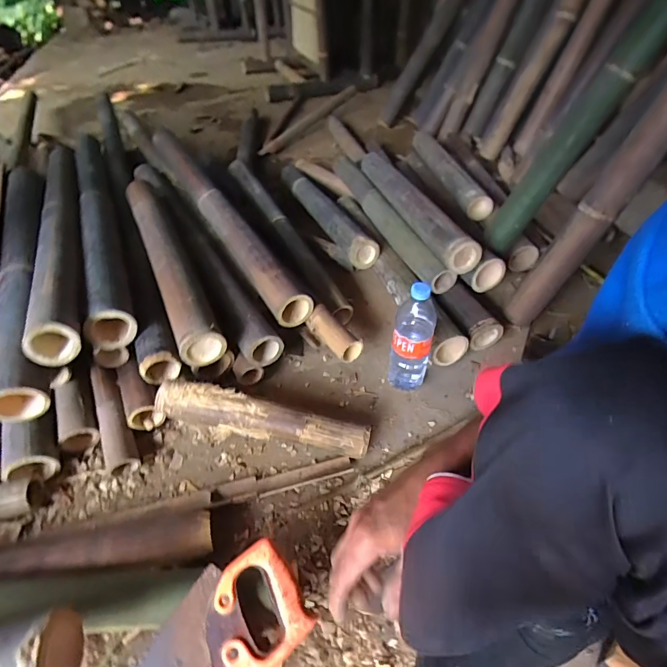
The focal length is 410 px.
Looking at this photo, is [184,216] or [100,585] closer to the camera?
[100,585]

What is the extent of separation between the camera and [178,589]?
1.634 ft

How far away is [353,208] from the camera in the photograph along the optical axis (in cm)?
109.1

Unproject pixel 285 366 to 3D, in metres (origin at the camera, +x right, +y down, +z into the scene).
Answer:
(-0.097, 0.066, 0.820)

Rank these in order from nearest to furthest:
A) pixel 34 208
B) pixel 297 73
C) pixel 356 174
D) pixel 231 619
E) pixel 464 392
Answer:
pixel 231 619 < pixel 464 392 < pixel 34 208 < pixel 356 174 < pixel 297 73

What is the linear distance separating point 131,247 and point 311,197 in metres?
0.497

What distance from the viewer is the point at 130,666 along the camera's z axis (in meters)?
0.484

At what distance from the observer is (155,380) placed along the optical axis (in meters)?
0.703

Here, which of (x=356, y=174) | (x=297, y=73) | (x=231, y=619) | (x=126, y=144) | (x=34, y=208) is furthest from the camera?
(x=297, y=73)

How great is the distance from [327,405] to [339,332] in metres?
0.139

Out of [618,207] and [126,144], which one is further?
[126,144]

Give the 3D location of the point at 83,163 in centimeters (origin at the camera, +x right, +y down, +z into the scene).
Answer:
(-68.7, -46.8, 111.2)

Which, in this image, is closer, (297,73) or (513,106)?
(513,106)

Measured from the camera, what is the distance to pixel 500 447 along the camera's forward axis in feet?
0.710

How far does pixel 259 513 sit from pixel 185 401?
21.0 cm

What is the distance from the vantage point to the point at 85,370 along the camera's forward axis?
0.719 m

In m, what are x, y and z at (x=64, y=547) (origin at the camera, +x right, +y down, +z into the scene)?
(-0.346, 0.276, 0.522)

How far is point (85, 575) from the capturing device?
498 mm

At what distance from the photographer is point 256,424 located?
65.4 centimetres

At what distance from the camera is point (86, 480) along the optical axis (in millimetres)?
651

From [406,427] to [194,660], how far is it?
0.439 m

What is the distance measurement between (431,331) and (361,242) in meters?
0.310

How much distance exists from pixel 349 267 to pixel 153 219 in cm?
45.2
